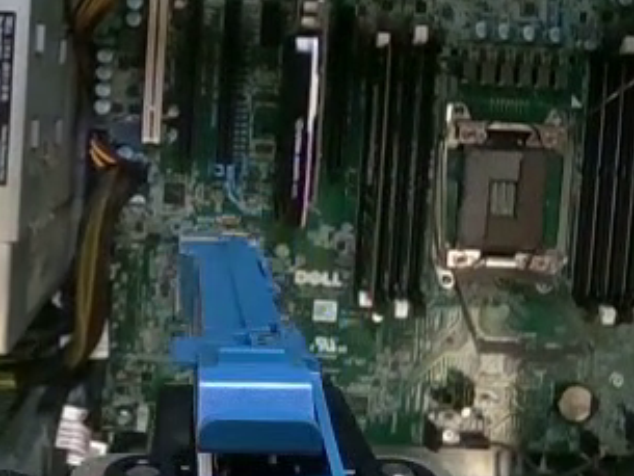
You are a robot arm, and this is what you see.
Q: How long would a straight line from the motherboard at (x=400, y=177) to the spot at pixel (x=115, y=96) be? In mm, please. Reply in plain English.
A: Taking depth into account, the motherboard at (x=400, y=177) and the spot at pixel (x=115, y=96) are 162 mm apart.
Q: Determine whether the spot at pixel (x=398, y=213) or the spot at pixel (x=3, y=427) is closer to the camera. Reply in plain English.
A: In the comparison between the spot at pixel (x=398, y=213) and the spot at pixel (x=3, y=427), the closer to the camera is the spot at pixel (x=3, y=427).
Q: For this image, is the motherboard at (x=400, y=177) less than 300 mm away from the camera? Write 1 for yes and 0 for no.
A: 0
